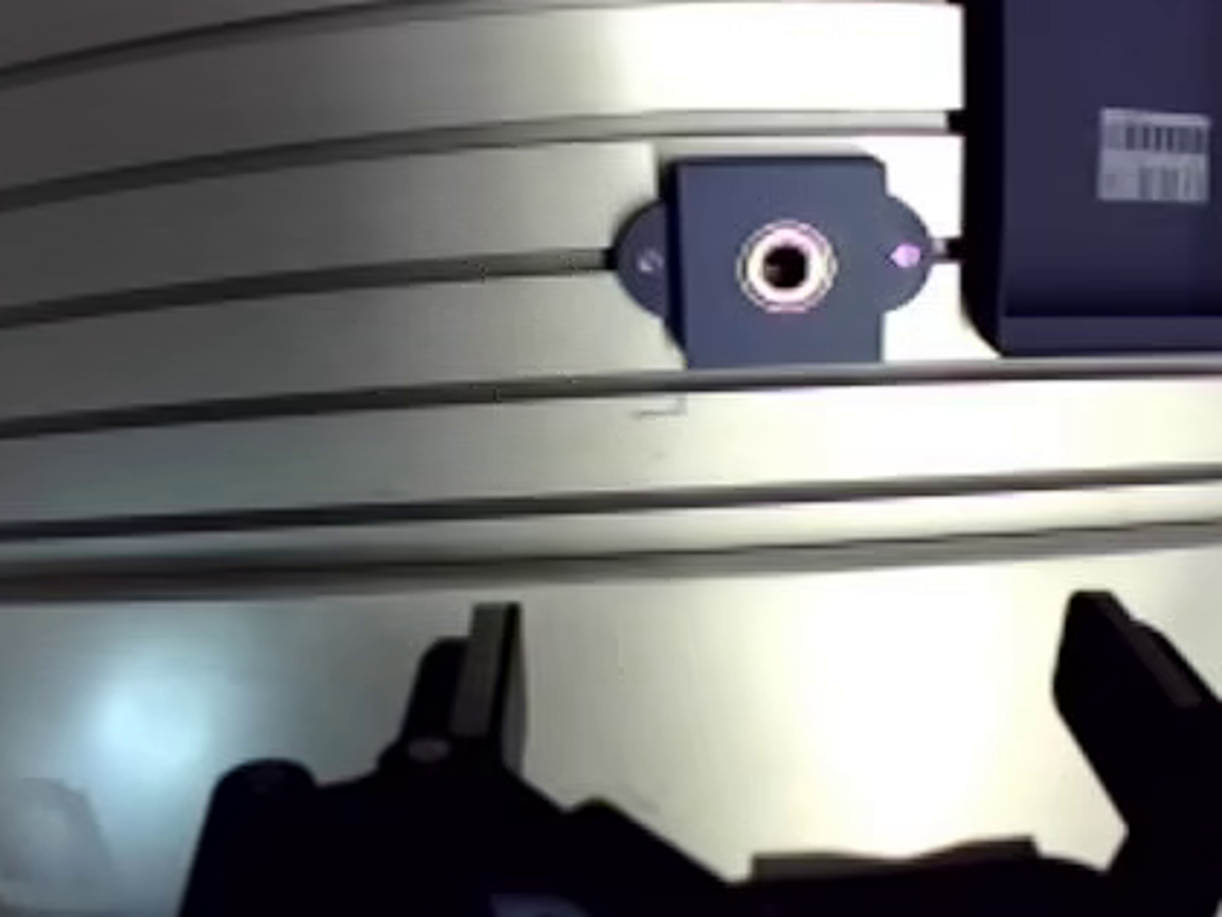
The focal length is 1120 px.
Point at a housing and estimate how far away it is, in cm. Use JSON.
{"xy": [698, 216], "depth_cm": 37.9}
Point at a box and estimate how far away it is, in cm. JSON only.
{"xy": [1116, 259], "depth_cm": 40.1}
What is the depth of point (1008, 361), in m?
0.430
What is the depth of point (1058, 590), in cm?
46.1
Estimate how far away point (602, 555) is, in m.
0.466
